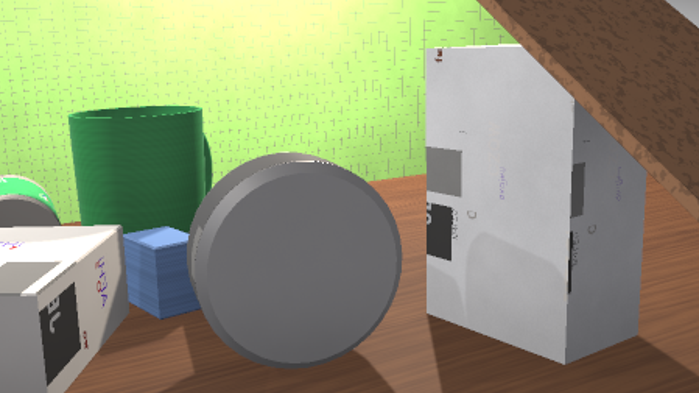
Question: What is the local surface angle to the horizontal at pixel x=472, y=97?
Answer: Roughly 90°

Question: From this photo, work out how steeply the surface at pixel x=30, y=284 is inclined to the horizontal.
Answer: Roughly 1°

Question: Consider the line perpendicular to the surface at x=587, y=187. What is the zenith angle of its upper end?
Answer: Roughly 90°

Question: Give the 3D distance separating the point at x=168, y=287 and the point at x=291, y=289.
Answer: Roughly 4 inches

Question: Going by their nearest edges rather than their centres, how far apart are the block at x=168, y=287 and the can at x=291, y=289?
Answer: Roughly 2 inches

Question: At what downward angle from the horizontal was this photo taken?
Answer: Roughly 11°

